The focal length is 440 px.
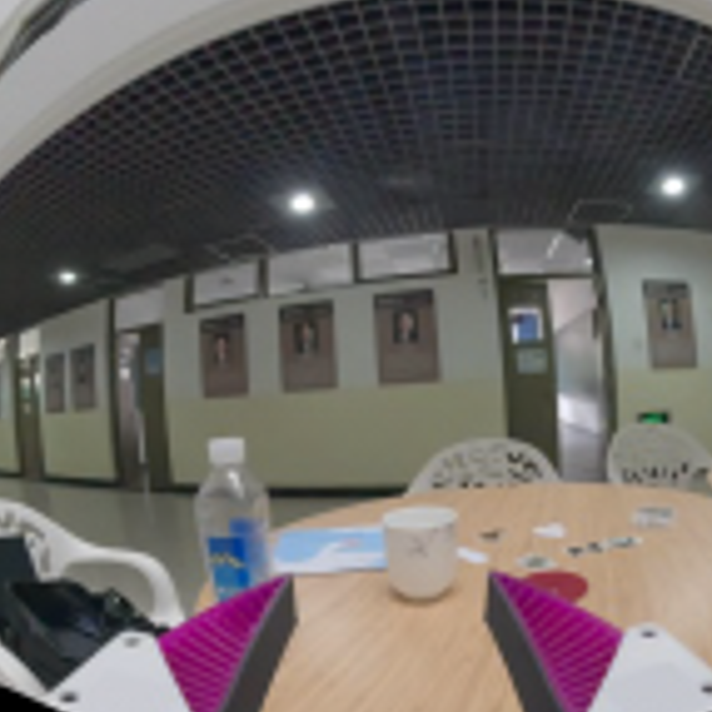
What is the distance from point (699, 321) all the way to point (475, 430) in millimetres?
2712

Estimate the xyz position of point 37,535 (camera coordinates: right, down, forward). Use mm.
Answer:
(-896, 443, 871)

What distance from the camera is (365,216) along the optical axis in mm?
3601

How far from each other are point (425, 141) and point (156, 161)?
160.8 centimetres

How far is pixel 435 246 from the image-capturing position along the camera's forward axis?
4133mm

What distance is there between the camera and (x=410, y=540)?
0.434 meters

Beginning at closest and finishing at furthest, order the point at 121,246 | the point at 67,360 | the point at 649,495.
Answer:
the point at 649,495, the point at 121,246, the point at 67,360

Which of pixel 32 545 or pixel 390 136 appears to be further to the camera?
pixel 390 136

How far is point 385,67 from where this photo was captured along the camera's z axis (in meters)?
1.680

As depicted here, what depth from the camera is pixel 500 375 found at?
3959 millimetres

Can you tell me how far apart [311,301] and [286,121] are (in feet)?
7.883

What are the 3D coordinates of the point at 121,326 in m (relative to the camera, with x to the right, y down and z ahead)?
(-2.987, -0.471, 4.990)

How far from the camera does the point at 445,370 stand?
159.96 inches

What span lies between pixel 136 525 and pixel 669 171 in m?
5.301

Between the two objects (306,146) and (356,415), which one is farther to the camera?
(356,415)

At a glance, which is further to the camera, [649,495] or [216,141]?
[216,141]

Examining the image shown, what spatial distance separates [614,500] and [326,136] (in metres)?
2.324

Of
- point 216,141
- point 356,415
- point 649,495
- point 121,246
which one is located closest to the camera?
point 649,495

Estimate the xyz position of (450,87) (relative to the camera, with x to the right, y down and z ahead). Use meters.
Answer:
(0.433, -1.371, 1.838)

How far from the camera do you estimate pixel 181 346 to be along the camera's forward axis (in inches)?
186.77

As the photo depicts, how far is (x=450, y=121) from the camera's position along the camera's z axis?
2.174m

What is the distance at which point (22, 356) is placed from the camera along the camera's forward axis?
5429 mm

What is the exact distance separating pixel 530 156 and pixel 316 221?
183.3 cm
